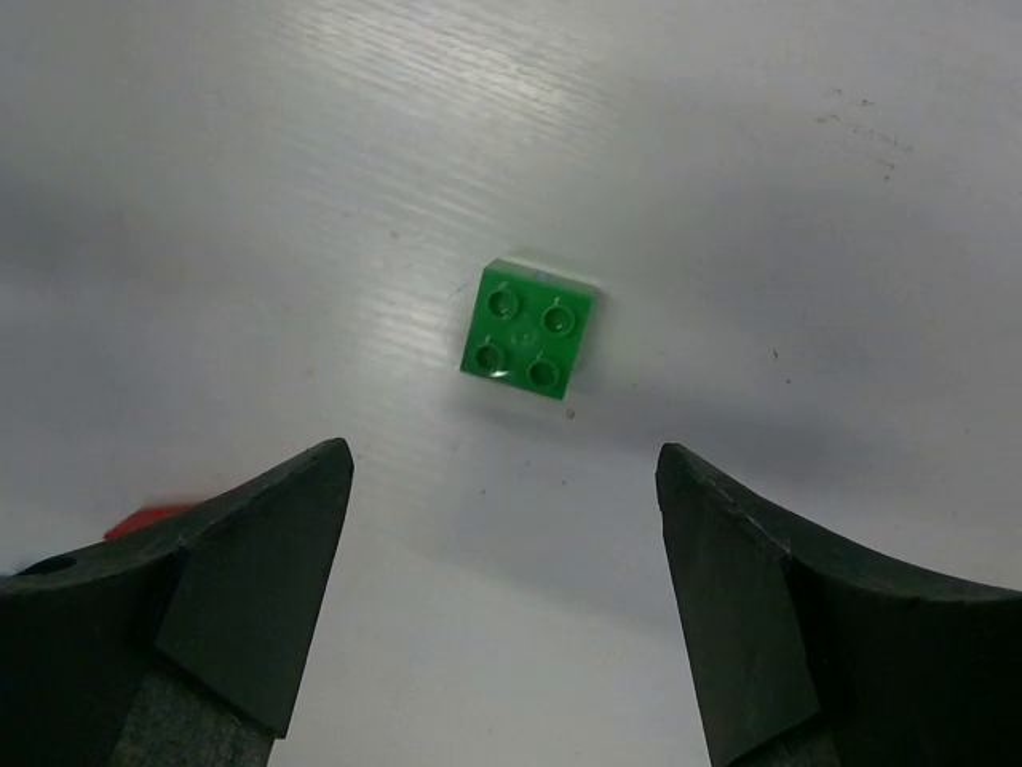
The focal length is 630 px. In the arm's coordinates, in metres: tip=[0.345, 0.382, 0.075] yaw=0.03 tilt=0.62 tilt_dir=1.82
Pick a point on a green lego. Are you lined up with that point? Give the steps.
Green lego: at (530, 331)
Where the gripper would land if lowered vertically: (535, 395)
Gap right in the image: about 0.002 m
Gap up in the image: about 0.023 m
Image right, in the arm's axes = (cos(yaw), sin(yaw)) = (cos(0.03), sin(0.03)) = (1.000, 0.030)
Image up, in the arm's axes = (-sin(yaw), cos(yaw)) = (-0.030, 1.000)
Move = gap right * image right + gap up * image up = 0.002 * (1.000, 0.030) + 0.023 * (-0.030, 1.000) = (0.001, 0.023) m
Target = tip + move = (0.345, 0.382) + (0.001, 0.023) = (0.346, 0.405) m
Length of the move = sqrt(0.001^2 + 0.023^2) = 0.023 m
Lined up (within 0.02 m)? 0.023 >= 0.02, so no
